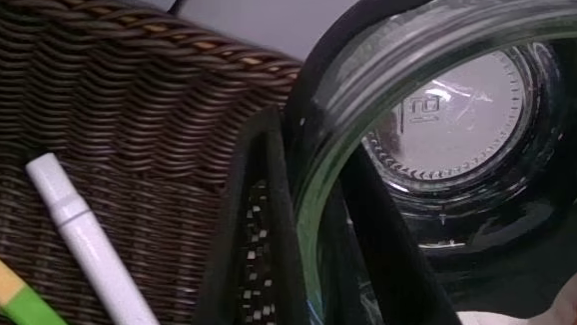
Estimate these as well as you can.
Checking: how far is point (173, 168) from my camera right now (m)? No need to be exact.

0.32 m.

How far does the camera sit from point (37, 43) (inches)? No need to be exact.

10 in.

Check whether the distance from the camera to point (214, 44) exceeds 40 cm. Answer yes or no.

No.

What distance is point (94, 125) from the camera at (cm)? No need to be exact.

29 cm.

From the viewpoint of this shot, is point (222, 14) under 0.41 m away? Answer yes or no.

Yes.

